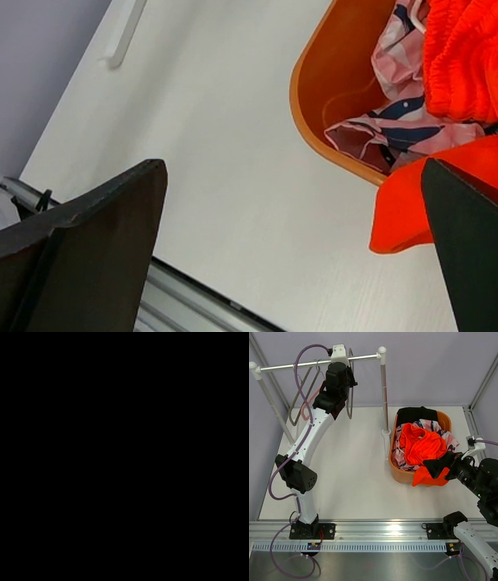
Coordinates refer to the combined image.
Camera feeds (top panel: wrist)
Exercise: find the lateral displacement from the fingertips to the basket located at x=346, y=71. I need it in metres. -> 0.046 metres right.
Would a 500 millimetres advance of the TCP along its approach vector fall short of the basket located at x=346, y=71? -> No.
